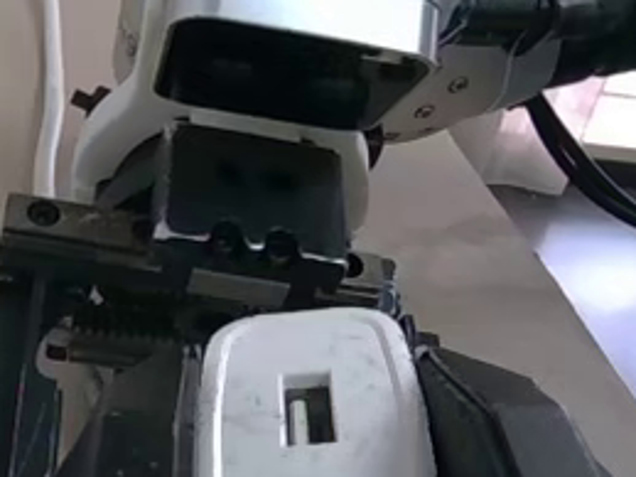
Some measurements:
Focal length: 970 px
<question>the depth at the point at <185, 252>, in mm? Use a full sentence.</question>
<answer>The point at <185, 252> lies at roughly 168 mm from the camera.</answer>
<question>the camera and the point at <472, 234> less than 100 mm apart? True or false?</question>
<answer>false</answer>
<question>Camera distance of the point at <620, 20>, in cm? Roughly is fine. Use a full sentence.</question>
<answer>The z-distance from the camera to the point at <620, 20> is 27 cm.</answer>
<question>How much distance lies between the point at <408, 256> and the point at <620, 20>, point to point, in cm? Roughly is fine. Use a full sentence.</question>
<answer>In the real scene, the point at <408, 256> and the point at <620, 20> are separated by 9 cm, point to point.</answer>
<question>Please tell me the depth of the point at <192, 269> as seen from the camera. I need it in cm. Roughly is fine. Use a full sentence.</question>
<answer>The z-distance from the camera to the point at <192, 269> is 17 cm.</answer>
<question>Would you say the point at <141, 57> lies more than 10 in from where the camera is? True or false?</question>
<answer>false</answer>
